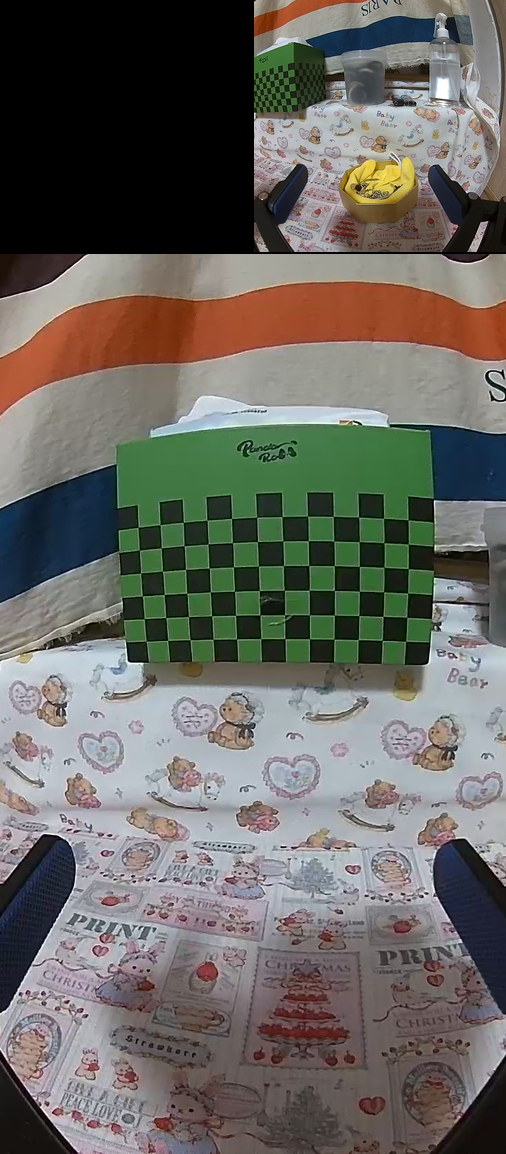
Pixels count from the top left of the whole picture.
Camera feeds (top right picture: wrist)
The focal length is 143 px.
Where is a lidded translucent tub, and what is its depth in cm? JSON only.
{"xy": [363, 77], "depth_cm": 25.2}
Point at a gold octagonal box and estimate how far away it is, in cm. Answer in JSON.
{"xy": [379, 209], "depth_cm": 15.7}
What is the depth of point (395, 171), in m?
0.24
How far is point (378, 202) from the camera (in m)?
0.17
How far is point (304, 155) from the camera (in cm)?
29.9
